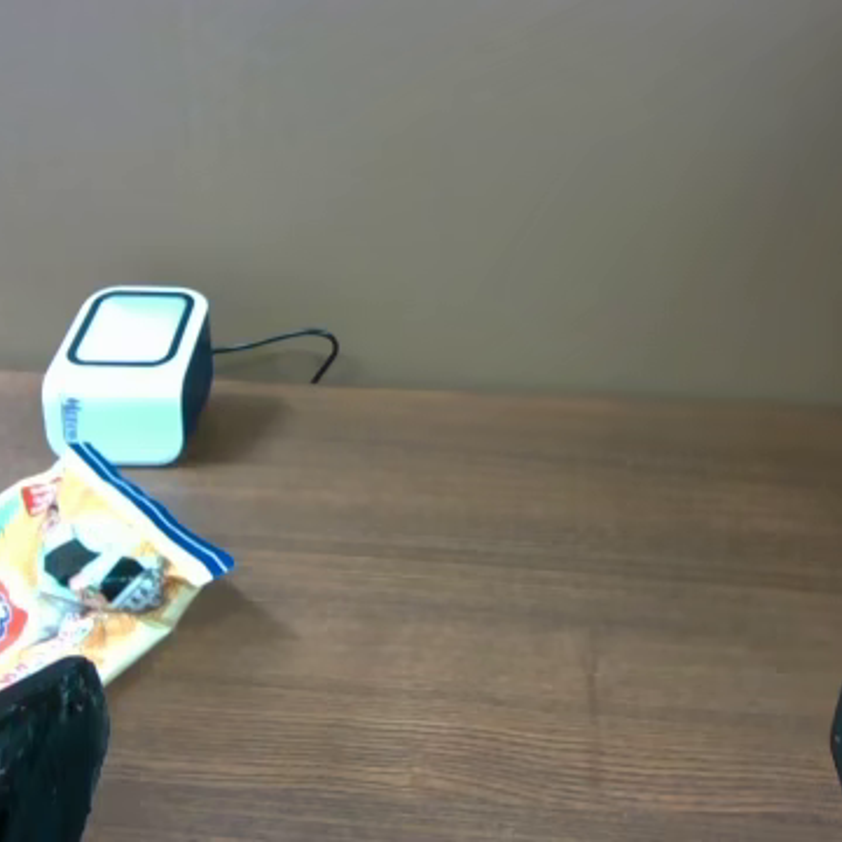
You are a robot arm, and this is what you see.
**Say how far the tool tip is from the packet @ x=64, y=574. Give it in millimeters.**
About 302 millimeters.

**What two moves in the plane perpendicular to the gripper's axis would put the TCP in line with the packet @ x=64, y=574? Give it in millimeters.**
Left 181 millimeters; down 131 millimeters.

